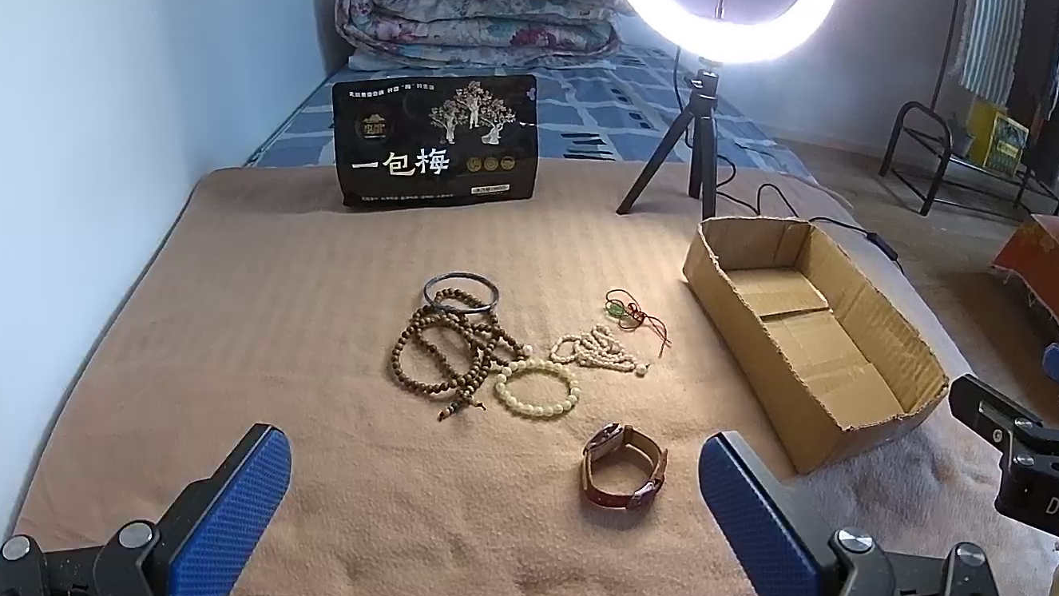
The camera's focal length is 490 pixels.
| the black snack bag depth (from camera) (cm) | 54 |
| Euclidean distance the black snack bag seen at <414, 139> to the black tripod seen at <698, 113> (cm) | 32 |
